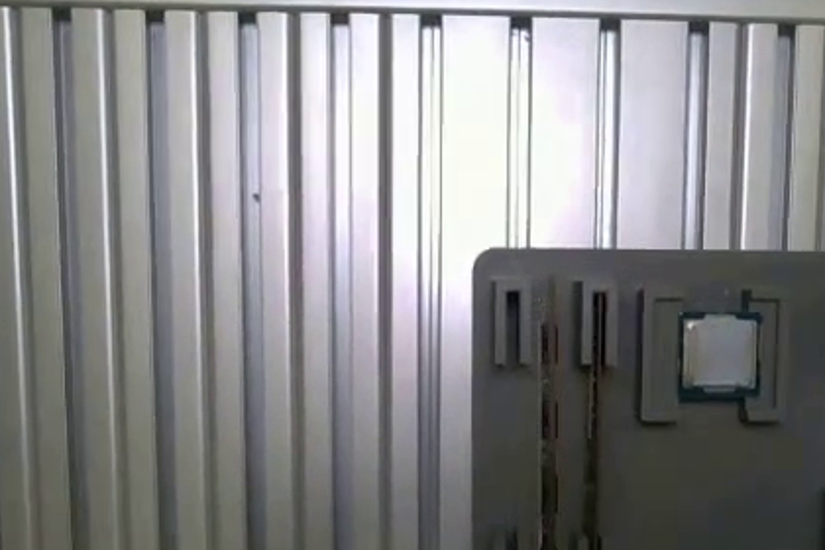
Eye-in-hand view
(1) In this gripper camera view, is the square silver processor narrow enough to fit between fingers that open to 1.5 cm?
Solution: no
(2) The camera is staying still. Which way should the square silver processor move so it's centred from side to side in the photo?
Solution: left
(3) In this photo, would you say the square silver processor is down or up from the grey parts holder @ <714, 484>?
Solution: up
